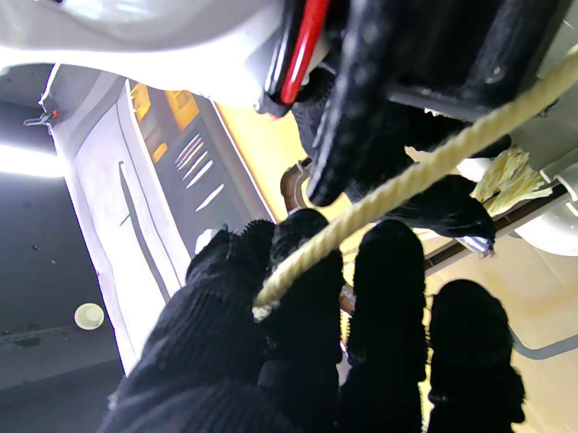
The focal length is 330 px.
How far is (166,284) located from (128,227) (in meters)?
0.171

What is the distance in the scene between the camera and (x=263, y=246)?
105 millimetres

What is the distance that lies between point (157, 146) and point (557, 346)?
0.702m

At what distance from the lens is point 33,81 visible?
267.3cm

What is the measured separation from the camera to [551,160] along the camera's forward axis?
17.1 centimetres

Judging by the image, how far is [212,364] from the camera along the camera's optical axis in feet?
0.230

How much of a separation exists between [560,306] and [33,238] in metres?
2.462

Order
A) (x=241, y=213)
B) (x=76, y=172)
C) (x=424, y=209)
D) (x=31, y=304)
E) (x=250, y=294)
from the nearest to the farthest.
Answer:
(x=250, y=294) → (x=424, y=209) → (x=241, y=213) → (x=76, y=172) → (x=31, y=304)

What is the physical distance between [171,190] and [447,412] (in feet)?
2.023

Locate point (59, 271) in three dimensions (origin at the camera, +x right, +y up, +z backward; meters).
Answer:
(-1.350, -0.327, -1.976)

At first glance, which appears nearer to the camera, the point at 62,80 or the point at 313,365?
the point at 313,365

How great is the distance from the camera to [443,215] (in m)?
0.141

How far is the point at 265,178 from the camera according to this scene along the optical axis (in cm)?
53.9

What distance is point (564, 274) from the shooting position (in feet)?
1.069

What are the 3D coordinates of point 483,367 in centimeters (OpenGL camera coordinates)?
(5.7, -4.4, -9.2)

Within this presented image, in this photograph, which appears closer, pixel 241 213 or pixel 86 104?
pixel 241 213

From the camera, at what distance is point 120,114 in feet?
2.547

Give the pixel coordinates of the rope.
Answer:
(410,180)
